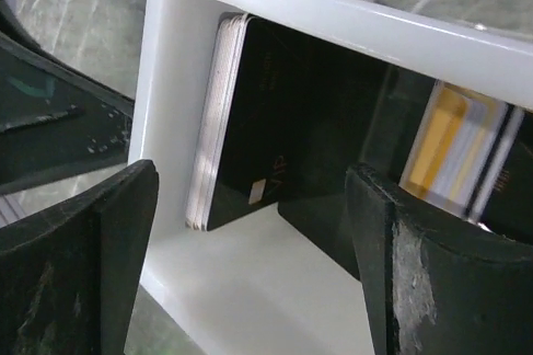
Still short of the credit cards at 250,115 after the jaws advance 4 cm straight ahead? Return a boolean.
false

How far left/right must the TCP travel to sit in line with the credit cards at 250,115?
left by 0.4 cm

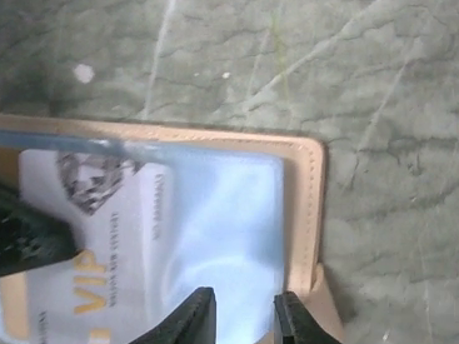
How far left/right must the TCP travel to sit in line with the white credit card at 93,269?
left by 6.3 cm

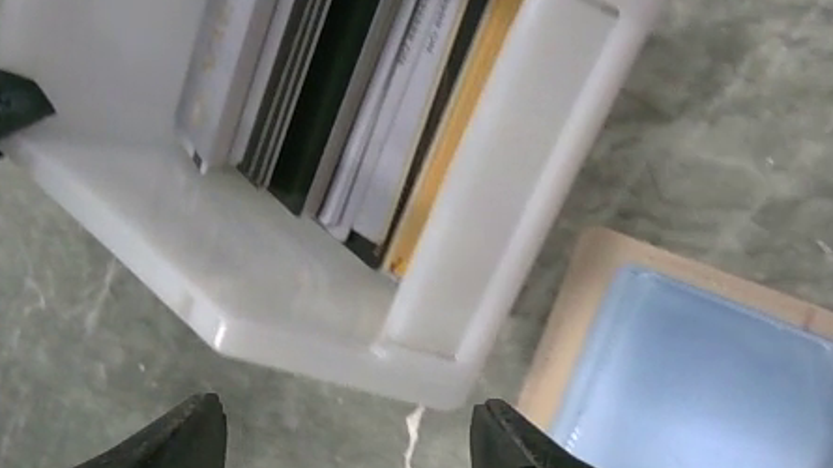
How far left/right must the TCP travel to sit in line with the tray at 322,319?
left by 1.0 cm

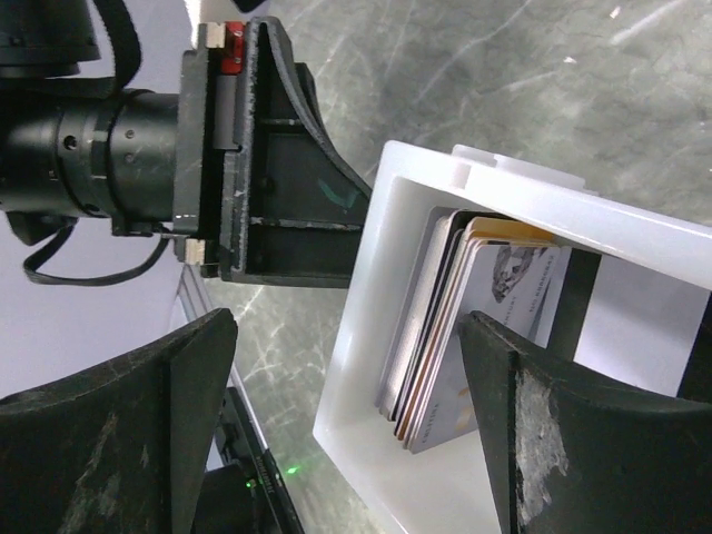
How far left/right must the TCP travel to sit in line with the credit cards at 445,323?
right by 2.9 cm

